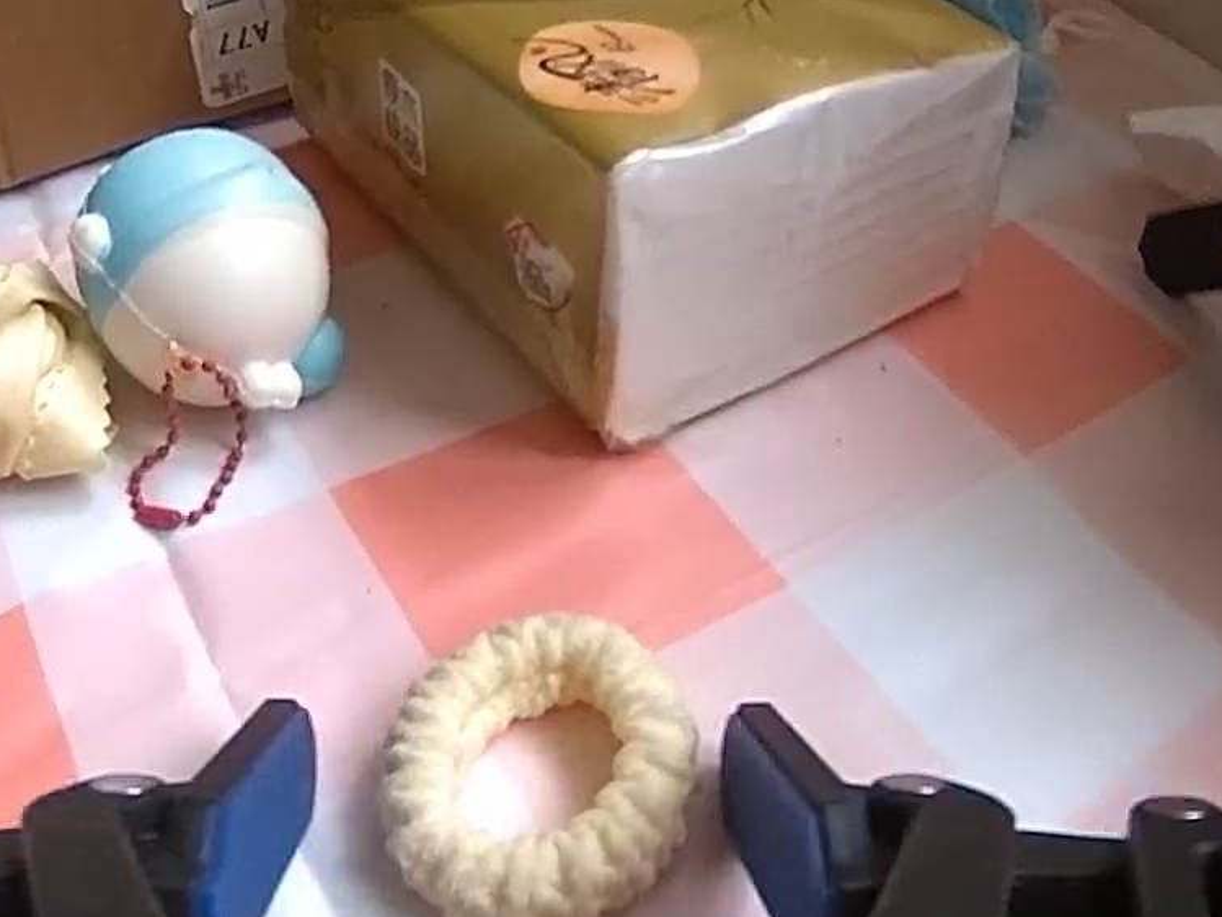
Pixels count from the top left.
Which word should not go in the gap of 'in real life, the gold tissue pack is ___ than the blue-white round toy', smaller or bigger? Smaller.
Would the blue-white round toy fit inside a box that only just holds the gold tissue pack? Yes.
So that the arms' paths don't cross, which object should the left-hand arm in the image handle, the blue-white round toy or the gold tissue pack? The blue-white round toy.
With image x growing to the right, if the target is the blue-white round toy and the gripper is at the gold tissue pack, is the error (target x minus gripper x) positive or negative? Negative.
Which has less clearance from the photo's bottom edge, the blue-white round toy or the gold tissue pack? The blue-white round toy.
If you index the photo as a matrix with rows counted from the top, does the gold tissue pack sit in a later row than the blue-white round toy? No.
